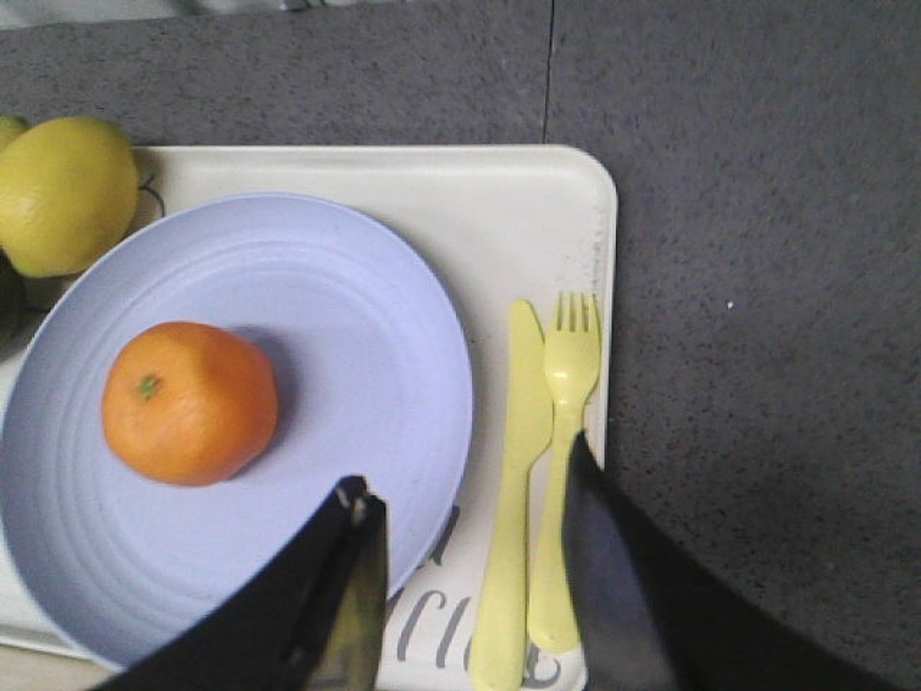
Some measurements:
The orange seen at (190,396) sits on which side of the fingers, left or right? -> Easy: left.
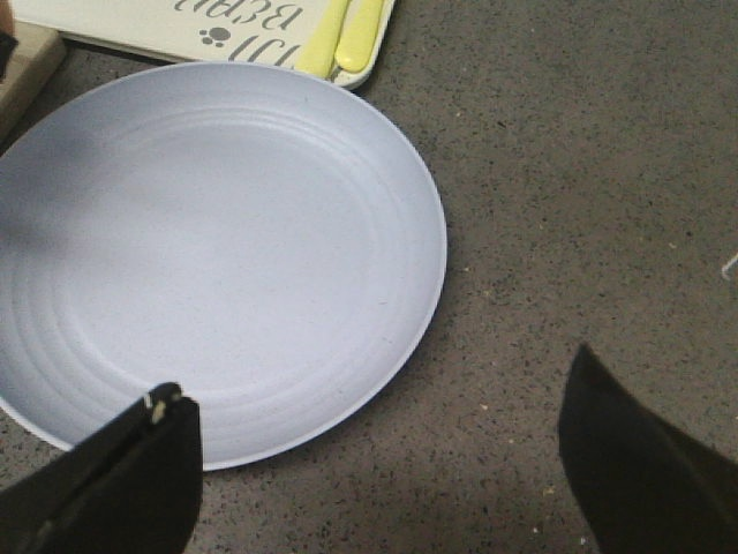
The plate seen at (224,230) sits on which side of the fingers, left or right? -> Easy: left.
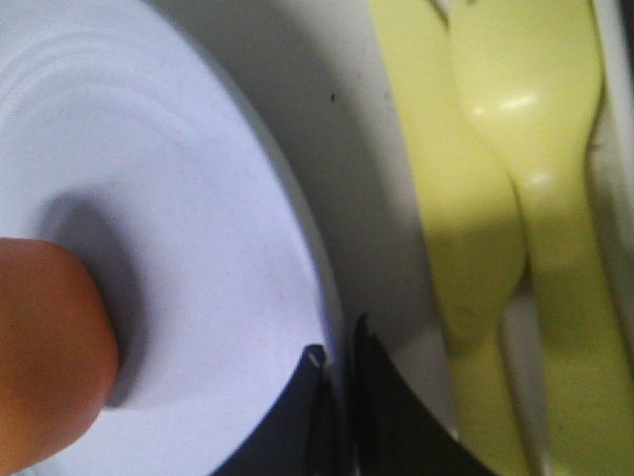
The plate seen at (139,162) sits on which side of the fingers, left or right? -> Easy: left.
